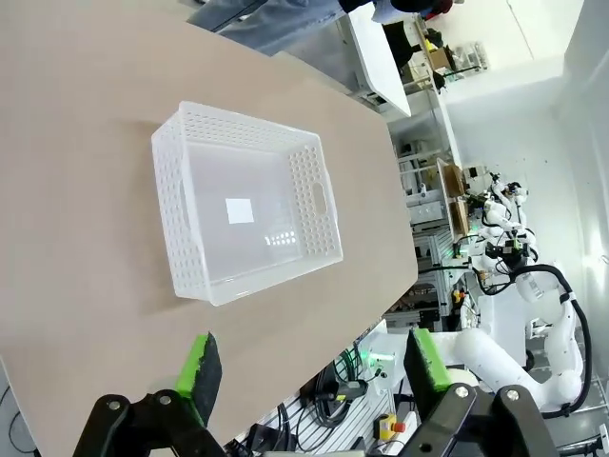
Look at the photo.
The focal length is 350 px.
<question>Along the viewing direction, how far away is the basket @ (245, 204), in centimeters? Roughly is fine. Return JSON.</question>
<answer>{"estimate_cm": 50}</answer>
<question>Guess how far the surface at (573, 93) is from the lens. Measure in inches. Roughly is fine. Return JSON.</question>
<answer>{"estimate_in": 97}</answer>
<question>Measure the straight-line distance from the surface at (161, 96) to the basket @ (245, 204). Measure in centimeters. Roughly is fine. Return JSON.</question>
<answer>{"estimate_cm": 19}</answer>
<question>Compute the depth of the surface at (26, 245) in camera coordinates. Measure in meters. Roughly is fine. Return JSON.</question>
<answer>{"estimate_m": 0.24}</answer>
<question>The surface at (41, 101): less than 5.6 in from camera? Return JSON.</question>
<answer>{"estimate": false}</answer>
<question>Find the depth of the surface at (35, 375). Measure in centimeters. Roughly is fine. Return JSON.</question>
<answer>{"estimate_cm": 22}</answer>
